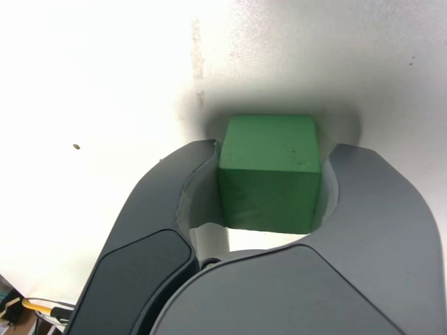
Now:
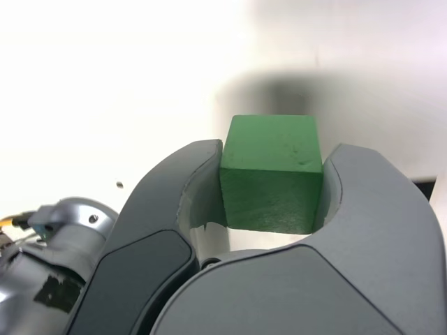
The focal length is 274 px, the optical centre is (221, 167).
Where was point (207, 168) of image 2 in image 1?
moved
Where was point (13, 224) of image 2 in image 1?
[51, 315]
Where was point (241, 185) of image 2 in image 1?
moved
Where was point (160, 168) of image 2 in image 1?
on the gripper
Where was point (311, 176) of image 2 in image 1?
on the gripper
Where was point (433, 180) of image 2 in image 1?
out of view
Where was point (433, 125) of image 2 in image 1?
out of view
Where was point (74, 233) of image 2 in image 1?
out of view
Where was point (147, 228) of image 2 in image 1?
on the gripper
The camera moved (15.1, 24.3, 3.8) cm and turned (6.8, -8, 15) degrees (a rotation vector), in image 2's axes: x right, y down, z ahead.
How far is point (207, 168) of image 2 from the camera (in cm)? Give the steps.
Same point in image 1: it moved, so can't triangulate
Depth by eye ≈ 9.8 cm
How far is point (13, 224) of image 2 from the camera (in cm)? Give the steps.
Same point in image 1: (51, 315)
Lens distortion: small
With the camera's turn undone = (51, 315) rotated by (-6.8, 8, -15) degrees = (136, 384)
Shift in y = 384 - 224 = 160 px
Pixels from centre = 384 - 167 = 217 px
Depth = (focal length * move down - pixels from centre * move ahead) / shift = (274 * 24.3 - 217 * 3.8) / 160 = (6658.2 - 824.6) / 160 = 5833.6 / 160 = 36.5 cm
